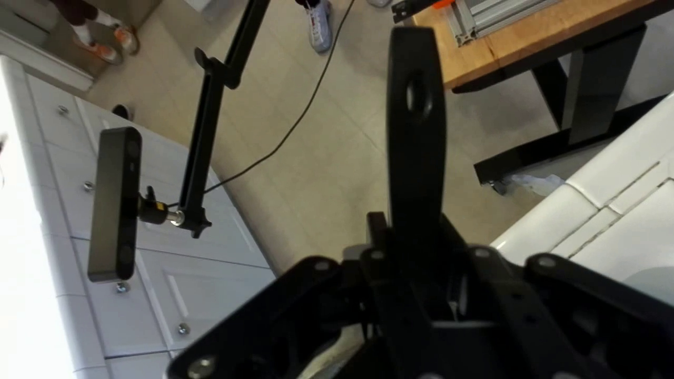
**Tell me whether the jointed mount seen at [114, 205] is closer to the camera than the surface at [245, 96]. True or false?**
true

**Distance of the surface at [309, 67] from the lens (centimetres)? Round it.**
189

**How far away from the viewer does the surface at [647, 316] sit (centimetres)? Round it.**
10

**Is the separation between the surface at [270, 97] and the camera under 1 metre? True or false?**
false

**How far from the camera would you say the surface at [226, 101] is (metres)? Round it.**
2.10

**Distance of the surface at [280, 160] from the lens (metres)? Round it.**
1.82

